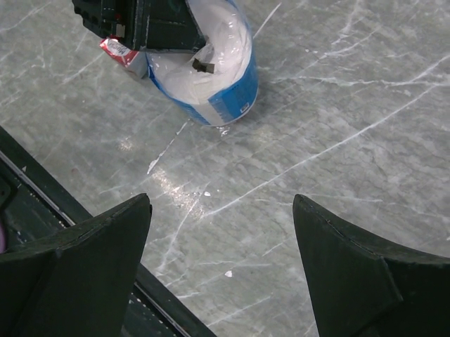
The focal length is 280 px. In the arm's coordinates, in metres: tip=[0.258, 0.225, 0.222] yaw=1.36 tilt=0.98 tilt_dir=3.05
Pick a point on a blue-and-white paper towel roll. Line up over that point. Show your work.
Blue-and-white paper towel roll: at (216, 98)
Spot straight below the gripper: (258, 196)
Offset right in the picture ≈ -0.029 m
Offset up in the picture ≈ 0.095 m
Picture right, in the arm's axes = (cos(yaw), sin(yaw)) = (cos(1.36), sin(1.36)) = (0.209, 0.978)
Picture up, in the arm's axes = (-sin(yaw), cos(yaw)) = (-0.978, 0.209)
Move = offset right × picture right + offset up × picture up = -0.029 × (0.209, 0.978) + 0.095 × (-0.978, 0.209) = (-0.099, -0.009) m
Target = tip + move = (0.258, 0.225) + (-0.099, -0.009) = (0.159, 0.216) m
Distance to move = √((-0.099)² + (-0.009)²) = 0.099 m
Lined up already (within 0.02 m)? 0.099 ≥ 0.02, so no
